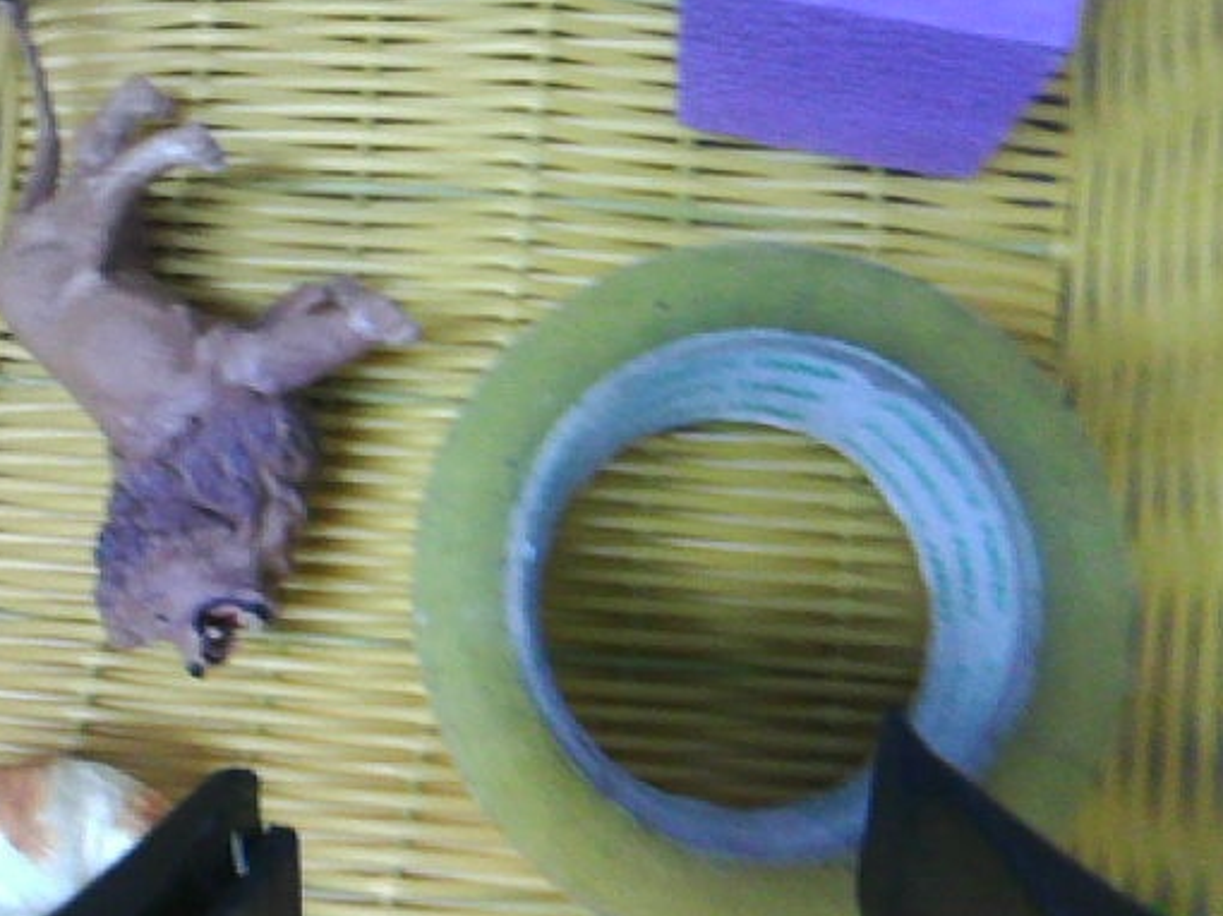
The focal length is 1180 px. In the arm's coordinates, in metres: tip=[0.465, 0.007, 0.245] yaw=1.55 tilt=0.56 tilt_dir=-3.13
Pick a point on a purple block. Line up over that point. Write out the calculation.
Purple block: pixel (910, 73)
Spot straight below the gripper: (583, 818)
Gap right in the image ≈ 0.058 m
Gap up in the image ≈ 0.123 m
Image right, in the arm's axes = (cos(yaw), sin(yaw)) = (cos(1.55), sin(1.55)) = (0.021, 1.000)
Image up, in the arm's axes = (-sin(yaw), cos(yaw)) = (-1.000, 0.021)
Move = gap right × image right + gap up × image up = 0.058 × (0.021, 1.000) + 0.123 × (-1.000, 0.021) = (-0.122, 0.061) m
Goal = tip + move = (0.465, 0.007) + (-0.122, 0.061) = (0.343, 0.068) m
Length of the move = √((-0.122)² + 0.061²) = 0.136 m
Lined up already (within 0.02 m)? 0.136 ≥ 0.02, so no
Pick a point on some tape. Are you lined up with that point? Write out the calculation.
Tape: pixel (835, 348)
Spot straight below the gripper: (583, 818)
Gap right in the image ≈ 0.042 m
Gap up in the image ≈ 0.074 m
Image right, in the arm's axes = (cos(yaw), sin(yaw)) = (cos(1.55), sin(1.55)) = (0.021, 1.000)
Image up, in the arm's axes = (-sin(yaw), cos(yaw)) = (-1.000, 0.021)
Move = gap right × image right + gap up × image up = 0.042 × (0.021, 1.000) + 0.074 × (-1.000, 0.021) = (-0.073, 0.044) m
Goal = tip + move = (0.465, 0.007) + (-0.073, 0.044) = (0.392, 0.051) m
Length of the move = √((-0.073)² + 0.044²) = 0.085 m
Lined up (within 0.02 m)? 0.085 ≥ 0.02, so no
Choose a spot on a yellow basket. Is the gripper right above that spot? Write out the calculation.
Yellow basket: pixel (464, 142)
Spot straight below the gripper: (583, 818)
Gap right in the image ≈ -0.023 m
Gap up in the image ≈ 0.138 m
Image right, in the arm's axes = (cos(yaw), sin(yaw)) = (cos(1.55), sin(1.55)) = (0.021, 1.000)
Image up, in the arm's axes = (-sin(yaw), cos(yaw)) = (-1.000, 0.021)
Move = gap right × image right + gap up × image up = -0.023 × (0.021, 1.000) + 0.138 × (-1.000, 0.021) = (-0.138, -0.020) m
Goal = tip + move = (0.465, 0.007) + (-0.138, -0.020) = (0.327, -0.013) m
Length of the move = √((-0.138)² + (-0.020)²) = 0.139 m
Lined up (within 0.02 m)? 0.139 ≥ 0.02, so no
